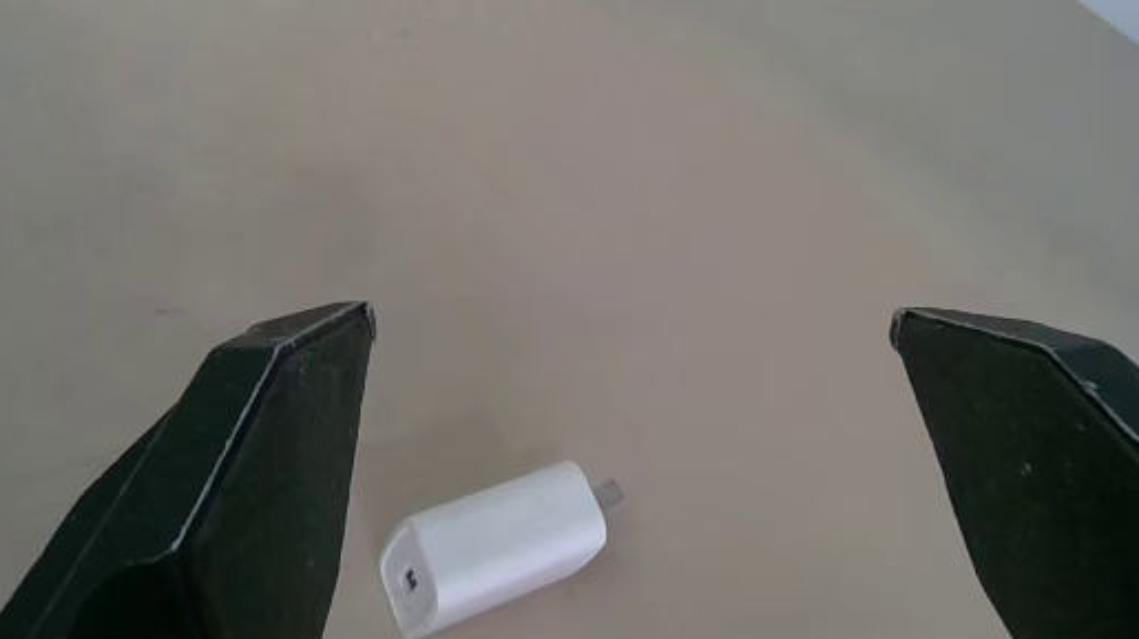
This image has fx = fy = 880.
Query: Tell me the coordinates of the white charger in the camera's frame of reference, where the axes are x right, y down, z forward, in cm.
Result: (-1.4, 6.9, 20.6)
